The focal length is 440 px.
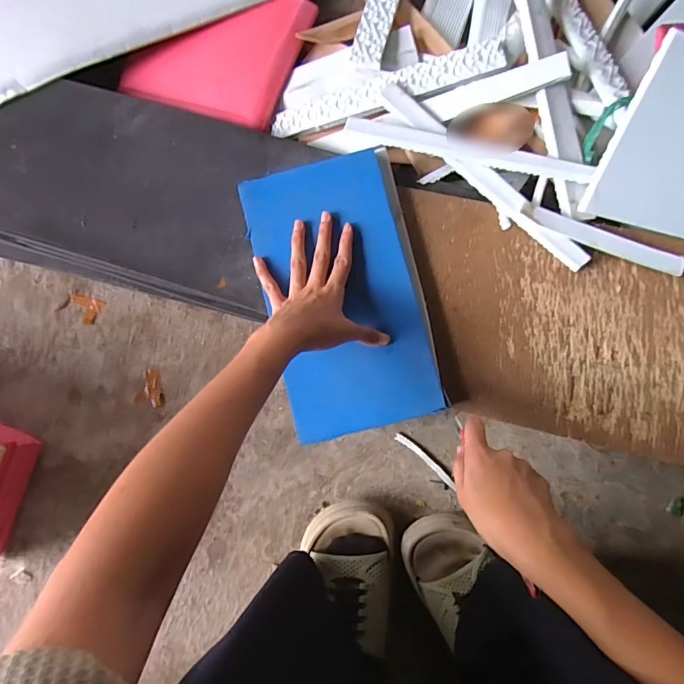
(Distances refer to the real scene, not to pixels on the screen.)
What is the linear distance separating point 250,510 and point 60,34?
2.030ft

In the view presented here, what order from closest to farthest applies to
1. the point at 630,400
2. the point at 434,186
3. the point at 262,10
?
the point at 630,400, the point at 434,186, the point at 262,10

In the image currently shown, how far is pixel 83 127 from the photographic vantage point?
0.52 metres

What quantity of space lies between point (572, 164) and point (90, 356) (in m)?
0.60

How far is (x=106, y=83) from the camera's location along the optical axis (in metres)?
0.55

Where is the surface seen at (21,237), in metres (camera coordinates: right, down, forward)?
(-0.376, -0.123, 0.520)

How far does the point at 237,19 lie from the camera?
55.5 centimetres

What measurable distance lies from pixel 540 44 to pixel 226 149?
1.166ft

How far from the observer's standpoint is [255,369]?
12.24 inches

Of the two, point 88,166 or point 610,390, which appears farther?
point 88,166

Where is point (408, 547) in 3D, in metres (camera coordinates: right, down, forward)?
(0.072, 0.222, 0.478)

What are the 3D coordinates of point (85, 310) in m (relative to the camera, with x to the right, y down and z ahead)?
(-0.328, -0.040, 0.565)

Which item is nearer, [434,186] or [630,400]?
[630,400]

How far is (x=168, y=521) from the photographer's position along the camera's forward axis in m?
0.23

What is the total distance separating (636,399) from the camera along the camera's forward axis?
44.0cm

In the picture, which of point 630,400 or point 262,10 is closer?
point 630,400

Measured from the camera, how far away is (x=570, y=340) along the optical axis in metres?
0.46

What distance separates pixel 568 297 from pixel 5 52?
0.72 m

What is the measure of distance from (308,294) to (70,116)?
1.255ft

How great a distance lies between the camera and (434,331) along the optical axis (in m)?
0.47

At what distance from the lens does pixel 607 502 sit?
0.50 metres

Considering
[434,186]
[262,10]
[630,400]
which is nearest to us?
[630,400]

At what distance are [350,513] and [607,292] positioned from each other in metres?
0.36
